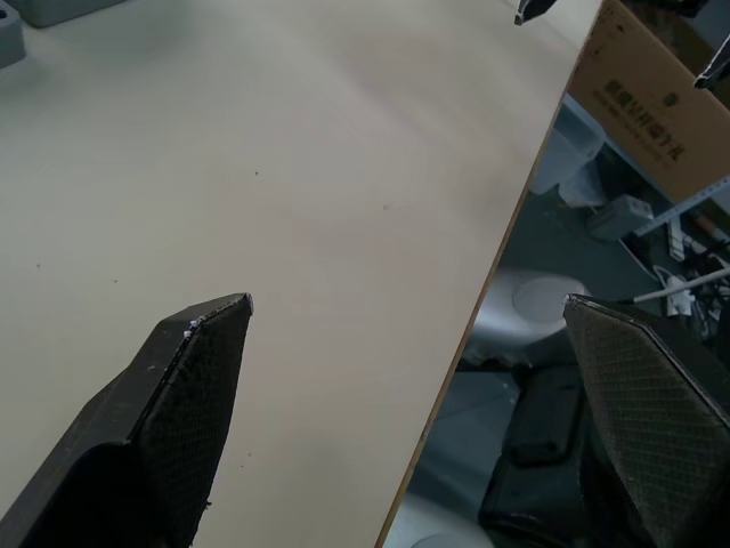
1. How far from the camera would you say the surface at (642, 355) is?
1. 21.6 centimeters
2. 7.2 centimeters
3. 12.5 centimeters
2.
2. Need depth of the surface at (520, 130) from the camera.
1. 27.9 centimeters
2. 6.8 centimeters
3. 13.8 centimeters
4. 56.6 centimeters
1.
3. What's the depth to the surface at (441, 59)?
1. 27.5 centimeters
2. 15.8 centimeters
1.
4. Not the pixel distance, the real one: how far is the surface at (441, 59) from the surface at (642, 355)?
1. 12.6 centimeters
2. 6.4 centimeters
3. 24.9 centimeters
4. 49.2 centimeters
3.
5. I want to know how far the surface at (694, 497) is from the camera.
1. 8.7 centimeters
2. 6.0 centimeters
2.
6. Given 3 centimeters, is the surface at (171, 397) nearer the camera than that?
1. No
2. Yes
1.
